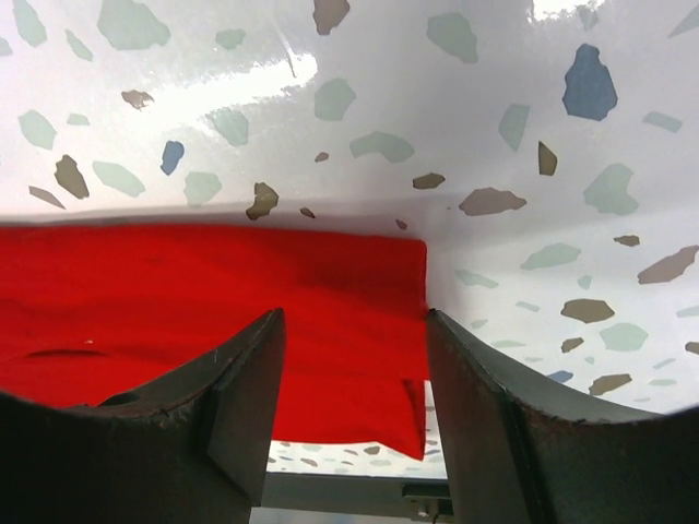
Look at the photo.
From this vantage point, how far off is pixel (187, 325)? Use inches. Pixel (187, 325) sits about 8.3 inches away.
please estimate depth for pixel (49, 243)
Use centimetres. I'd say 18.0 centimetres.
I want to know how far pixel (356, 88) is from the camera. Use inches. About 4.7 inches from the camera.
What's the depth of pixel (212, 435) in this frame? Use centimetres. Depth: 7.5 centimetres.
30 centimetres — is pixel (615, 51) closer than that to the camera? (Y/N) Y.
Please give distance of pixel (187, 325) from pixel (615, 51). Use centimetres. About 19.9 centimetres.
